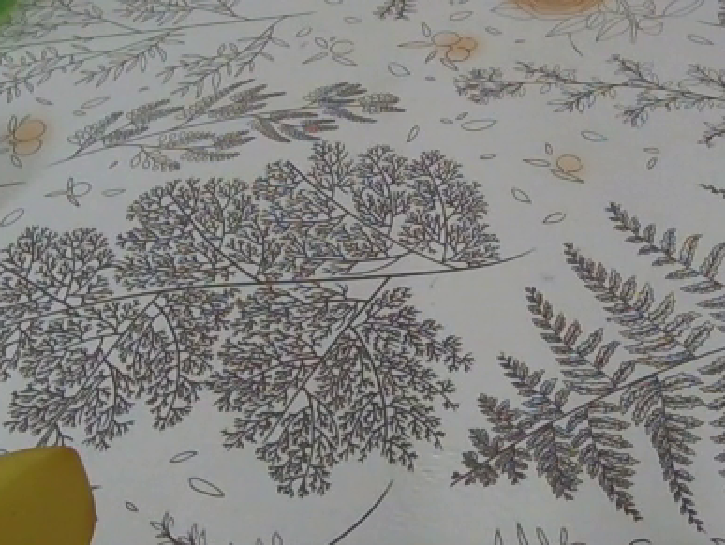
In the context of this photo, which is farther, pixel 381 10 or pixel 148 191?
pixel 381 10

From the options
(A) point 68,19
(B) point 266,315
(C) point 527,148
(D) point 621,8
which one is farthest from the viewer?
(A) point 68,19

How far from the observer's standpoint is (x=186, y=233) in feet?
0.710

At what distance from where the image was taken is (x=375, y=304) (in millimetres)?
195

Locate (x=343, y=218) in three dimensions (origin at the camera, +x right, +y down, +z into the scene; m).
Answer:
(-0.005, -0.016, 0.213)

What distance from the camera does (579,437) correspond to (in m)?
0.167

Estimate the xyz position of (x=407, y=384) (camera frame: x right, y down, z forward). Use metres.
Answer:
(0.011, 0.027, 0.181)

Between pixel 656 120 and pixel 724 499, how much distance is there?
0.118m

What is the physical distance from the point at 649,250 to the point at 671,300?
0.016m

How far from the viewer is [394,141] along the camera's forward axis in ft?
0.747

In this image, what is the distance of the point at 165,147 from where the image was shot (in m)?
0.238

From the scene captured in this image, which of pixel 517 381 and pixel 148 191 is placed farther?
pixel 148 191

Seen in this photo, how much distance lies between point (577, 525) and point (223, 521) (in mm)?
76

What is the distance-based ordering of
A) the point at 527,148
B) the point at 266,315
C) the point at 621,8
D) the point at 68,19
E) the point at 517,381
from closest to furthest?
1. the point at 517,381
2. the point at 266,315
3. the point at 527,148
4. the point at 621,8
5. the point at 68,19

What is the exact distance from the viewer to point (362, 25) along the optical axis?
0.263m

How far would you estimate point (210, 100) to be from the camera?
0.816ft

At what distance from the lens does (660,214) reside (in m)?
0.199

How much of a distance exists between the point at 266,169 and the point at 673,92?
0.436 ft

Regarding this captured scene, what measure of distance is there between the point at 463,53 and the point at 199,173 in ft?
0.321

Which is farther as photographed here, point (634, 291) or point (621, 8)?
point (621, 8)

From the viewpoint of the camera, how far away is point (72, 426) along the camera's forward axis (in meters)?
0.187

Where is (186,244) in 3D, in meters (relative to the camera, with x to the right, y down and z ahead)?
(-0.049, -0.008, 0.214)

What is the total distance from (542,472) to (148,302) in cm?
11.1
